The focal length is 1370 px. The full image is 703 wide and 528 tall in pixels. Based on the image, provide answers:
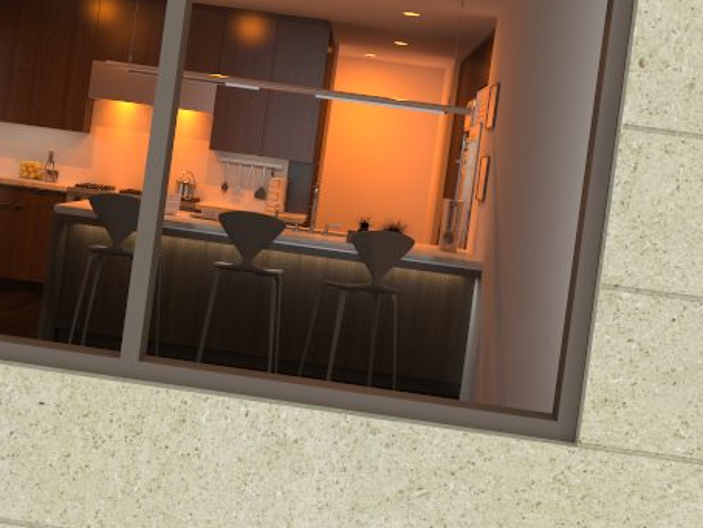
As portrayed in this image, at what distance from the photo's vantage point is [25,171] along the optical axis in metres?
11.6

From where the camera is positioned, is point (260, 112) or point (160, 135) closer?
point (160, 135)

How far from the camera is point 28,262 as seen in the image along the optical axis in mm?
11268

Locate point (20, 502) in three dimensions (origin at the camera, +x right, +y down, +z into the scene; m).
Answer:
(-1.13, 0.81, 4.71)

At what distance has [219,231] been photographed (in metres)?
8.60

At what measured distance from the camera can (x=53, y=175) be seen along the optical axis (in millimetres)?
11585

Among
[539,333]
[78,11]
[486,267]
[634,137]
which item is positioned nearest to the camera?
[634,137]

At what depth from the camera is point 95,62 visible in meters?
11.5

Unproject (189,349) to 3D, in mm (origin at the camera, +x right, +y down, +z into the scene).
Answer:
(-1065, 557, 9062)

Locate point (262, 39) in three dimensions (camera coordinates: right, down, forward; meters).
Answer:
(-0.75, -1.89, 11.46)

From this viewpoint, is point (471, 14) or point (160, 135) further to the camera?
point (471, 14)

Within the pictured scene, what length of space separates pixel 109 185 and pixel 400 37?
2.91 metres

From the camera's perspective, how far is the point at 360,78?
15.3m

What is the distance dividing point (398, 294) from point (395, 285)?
6 centimetres

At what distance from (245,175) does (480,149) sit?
279 cm

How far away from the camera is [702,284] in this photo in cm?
461

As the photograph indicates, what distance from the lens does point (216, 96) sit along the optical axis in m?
11.5

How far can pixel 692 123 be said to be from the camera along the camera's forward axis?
180 inches

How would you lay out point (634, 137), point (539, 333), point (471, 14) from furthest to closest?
point (471, 14) → point (539, 333) → point (634, 137)

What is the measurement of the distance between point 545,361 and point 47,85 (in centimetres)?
705

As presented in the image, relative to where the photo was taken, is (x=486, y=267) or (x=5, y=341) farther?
(x=486, y=267)

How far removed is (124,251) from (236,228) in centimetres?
71

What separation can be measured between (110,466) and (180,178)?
23.3 ft
